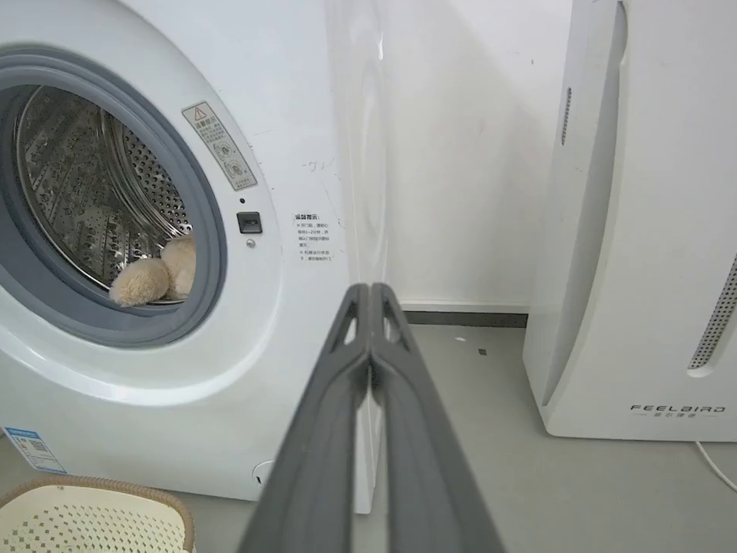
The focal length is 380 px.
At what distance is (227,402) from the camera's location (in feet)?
1.53

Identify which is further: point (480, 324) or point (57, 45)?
point (480, 324)

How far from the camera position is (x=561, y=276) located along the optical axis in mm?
579

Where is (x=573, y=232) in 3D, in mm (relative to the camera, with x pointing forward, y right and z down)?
(526, 287, -62)

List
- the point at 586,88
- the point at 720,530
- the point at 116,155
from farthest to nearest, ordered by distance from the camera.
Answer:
the point at 116,155
the point at 720,530
the point at 586,88

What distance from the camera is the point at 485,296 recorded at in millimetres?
936

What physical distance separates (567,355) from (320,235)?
19.02 inches

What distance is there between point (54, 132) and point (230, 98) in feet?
1.81

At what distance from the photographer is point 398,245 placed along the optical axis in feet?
2.98

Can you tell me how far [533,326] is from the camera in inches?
28.67

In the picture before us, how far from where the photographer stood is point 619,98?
413mm

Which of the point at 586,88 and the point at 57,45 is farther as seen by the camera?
the point at 586,88

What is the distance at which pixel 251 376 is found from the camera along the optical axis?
43.9cm

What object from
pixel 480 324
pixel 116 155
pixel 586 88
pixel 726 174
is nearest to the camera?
pixel 726 174

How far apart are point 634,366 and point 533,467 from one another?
0.23 m

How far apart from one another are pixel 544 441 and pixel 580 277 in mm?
324

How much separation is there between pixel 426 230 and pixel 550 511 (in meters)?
0.58

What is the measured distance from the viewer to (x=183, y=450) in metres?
0.54

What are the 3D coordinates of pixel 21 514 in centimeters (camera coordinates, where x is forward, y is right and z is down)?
(48.0, -47.0, 32.2)

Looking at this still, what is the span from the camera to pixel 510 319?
945 mm

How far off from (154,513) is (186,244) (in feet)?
1.19

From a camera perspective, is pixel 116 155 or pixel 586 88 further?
pixel 116 155

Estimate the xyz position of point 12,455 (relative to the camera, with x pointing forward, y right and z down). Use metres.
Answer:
(0.707, -0.704, 0.354)
